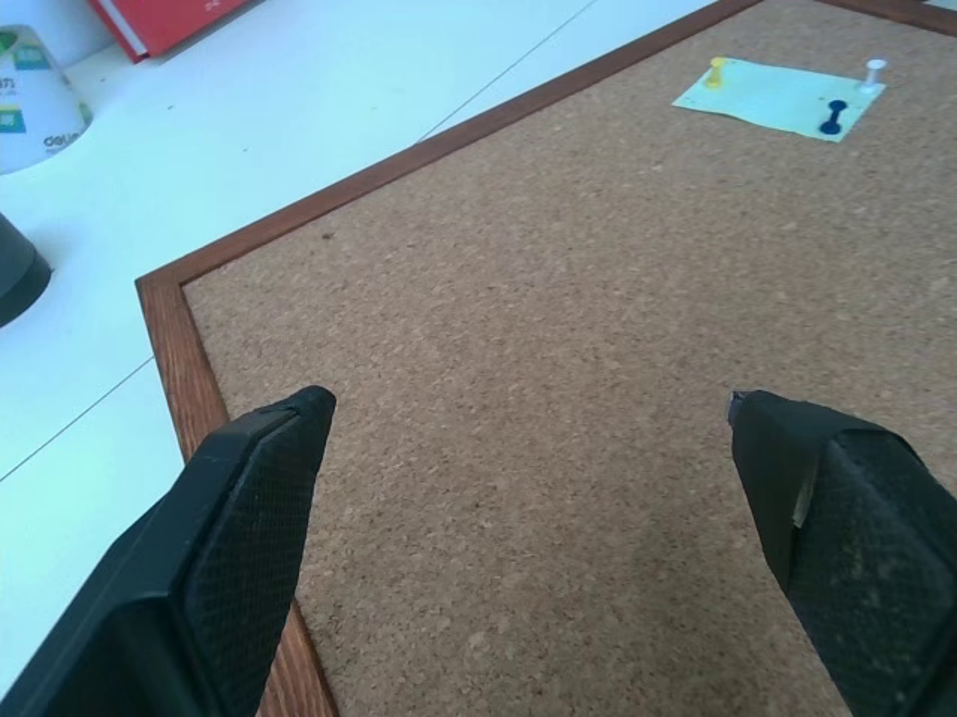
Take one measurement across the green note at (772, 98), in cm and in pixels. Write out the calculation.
Real size: about 7.4 cm
Endpoints: (693, 85), (863, 113)
Size in pixels = sqrt((863 - 693)^2 + (113 - 85)^2) = 172 px
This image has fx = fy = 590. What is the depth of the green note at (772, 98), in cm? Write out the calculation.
Depth = focal length * real size / size in pixels = 590 * 7.4 / 172 = 25.4 cm
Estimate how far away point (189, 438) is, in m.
0.200
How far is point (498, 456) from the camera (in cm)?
17.4
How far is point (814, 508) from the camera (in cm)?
7.5
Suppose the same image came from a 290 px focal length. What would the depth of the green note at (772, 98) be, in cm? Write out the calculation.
Depth = focal length * real size / size in pixels = 290 * 7.4 / 172 = 12.5 cm
